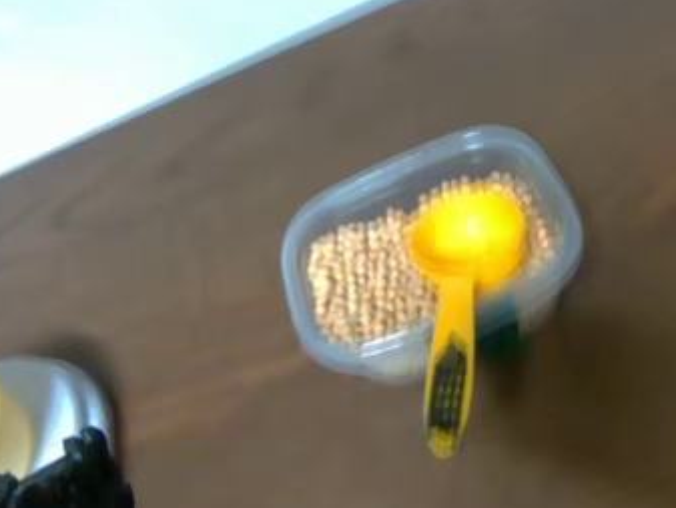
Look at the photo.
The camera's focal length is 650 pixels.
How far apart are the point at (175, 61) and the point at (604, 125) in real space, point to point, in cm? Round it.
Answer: Approximately 39 centimeters
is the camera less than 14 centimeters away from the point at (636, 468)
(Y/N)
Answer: N
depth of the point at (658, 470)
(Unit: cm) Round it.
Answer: Approximately 30 centimeters
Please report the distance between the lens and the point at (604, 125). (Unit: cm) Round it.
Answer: Approximately 45 centimeters
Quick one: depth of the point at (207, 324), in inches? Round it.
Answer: Approximately 18 inches
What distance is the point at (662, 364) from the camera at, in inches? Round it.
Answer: Approximately 13 inches
